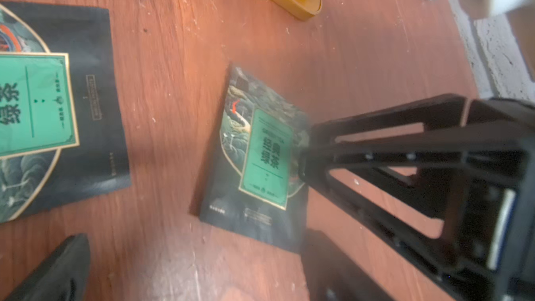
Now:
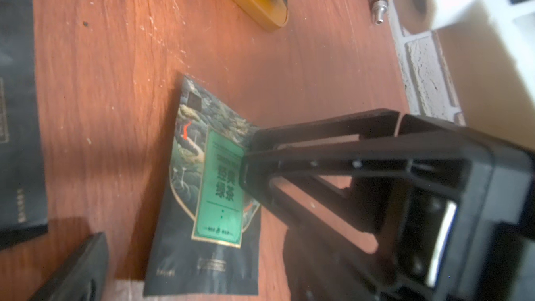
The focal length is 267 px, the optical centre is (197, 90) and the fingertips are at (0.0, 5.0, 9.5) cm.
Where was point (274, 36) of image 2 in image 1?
[308, 24]
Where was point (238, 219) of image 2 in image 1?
[283, 185]
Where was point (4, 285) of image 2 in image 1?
[105, 219]
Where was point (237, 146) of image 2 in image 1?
[284, 125]
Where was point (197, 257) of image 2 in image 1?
[244, 206]
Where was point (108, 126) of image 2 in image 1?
[167, 108]
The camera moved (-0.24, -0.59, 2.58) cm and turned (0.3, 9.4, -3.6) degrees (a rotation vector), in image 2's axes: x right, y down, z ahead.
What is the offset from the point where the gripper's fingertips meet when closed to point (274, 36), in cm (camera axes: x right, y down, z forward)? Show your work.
Match in image 1: (308, 24)
Lens distortion: small, but non-square pixels can throw off triangulation
Depth by eye ≈ 21.9 cm
Right of the camera ≈ 6.3 cm
Down from the camera ≈ -4.1 cm
Offset = (right, down, depth) - fingertips = (6.3, -4.1, 21.9) - (0.0, 5.0, 9.5) = (6.3, -9.1, 12.4) cm
Between the fingers? no
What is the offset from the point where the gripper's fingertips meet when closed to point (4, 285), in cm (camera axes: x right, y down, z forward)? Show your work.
Match in image 1: (105, 219)
Lens distortion: small
Without the rotation = (105, 219) rotated by (-0.3, -9.4, 3.6) degrees = (43, 223)
Parallax in y = 223 - 285 = -62 px
Pixels from centre = 223 - 90 = 133 px
Depth = (focal length * move down - pixels from centre * move ahead) / parallax = (267 * (-0.59) - 133 * 2.58) / (-62) = (-157.53 - 343.14) / (-62) = -500.67 / (-62) = 8.1 cm
Right of the camera ≈ -5.9 cm
Down from the camera ≈ 5.5 cm
Offset = (right, down, depth) - fingertips = (-5.9, 5.5, 8.1) - (0.0, 5.0, 9.5) = (-5.9, 0.5, -1.4) cm
Between the fingers? no
